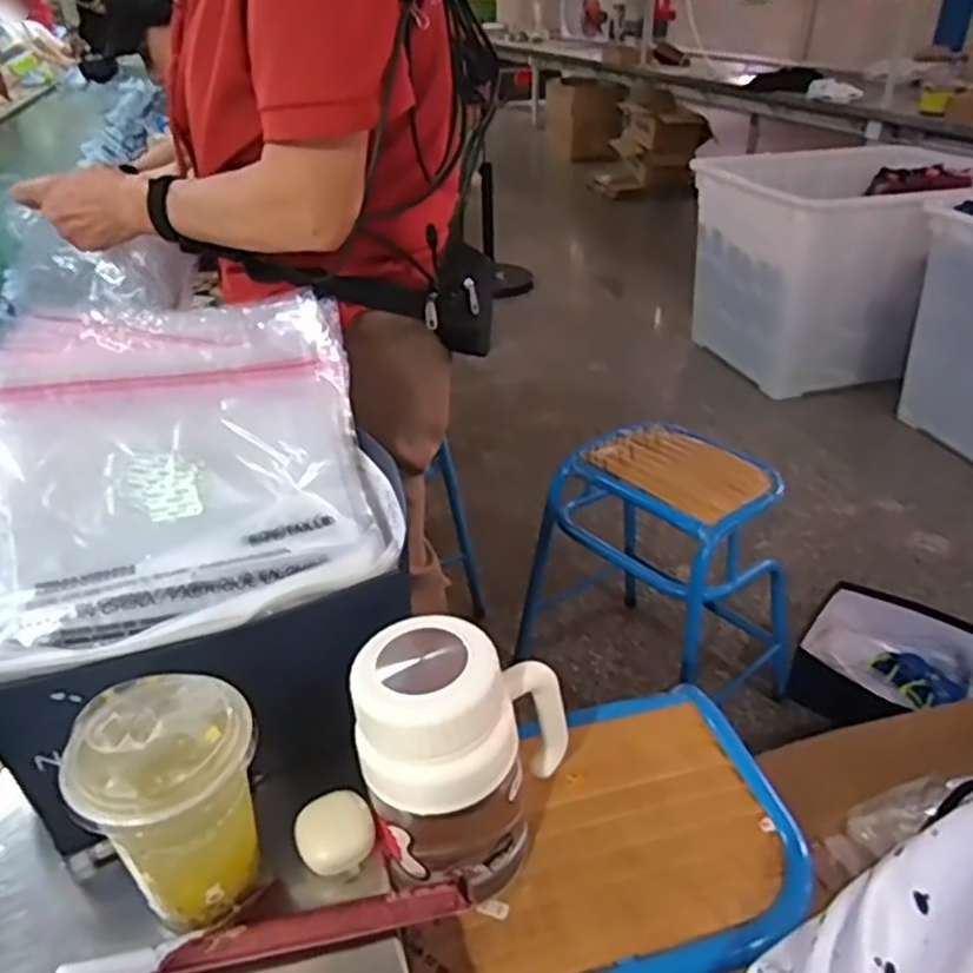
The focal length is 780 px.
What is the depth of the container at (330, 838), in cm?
49.4
